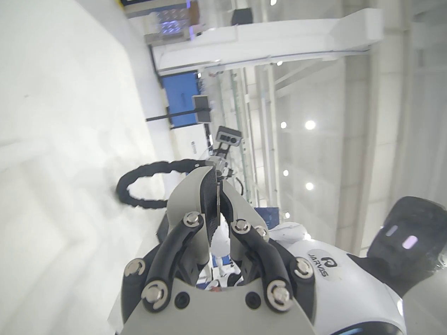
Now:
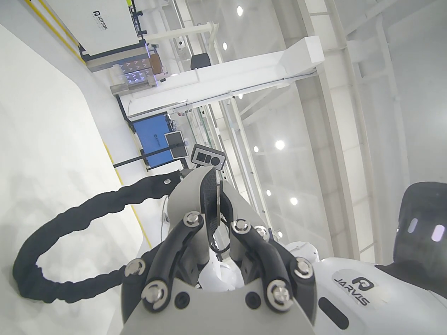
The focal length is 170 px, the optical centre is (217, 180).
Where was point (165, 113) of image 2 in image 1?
[196, 71]
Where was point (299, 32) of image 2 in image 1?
[361, 0]
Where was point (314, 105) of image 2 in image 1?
[359, 88]
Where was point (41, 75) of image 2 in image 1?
[97, 42]
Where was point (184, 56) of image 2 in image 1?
[225, 6]
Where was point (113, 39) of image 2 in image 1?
out of view
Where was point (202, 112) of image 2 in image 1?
[234, 75]
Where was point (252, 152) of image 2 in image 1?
[278, 128]
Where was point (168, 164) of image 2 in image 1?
[191, 126]
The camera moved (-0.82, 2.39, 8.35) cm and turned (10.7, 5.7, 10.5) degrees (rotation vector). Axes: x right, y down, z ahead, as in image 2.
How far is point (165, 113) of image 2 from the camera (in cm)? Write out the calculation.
In image 1: (196, 71)
Lens distortion: small
Corrected for the turn = (196, 71) rotated by (-10.7, -5.7, -10.5) degrees = (166, 116)
Disparity in y = 116 − 113 = 3 px, too small to triangulate
Depth by eye ≈ 431.9 cm
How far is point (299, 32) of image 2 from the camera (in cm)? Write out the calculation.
In image 1: (361, 0)
Lens distortion: too large to triangulate
Depth by eye ≈ 371.2 cm
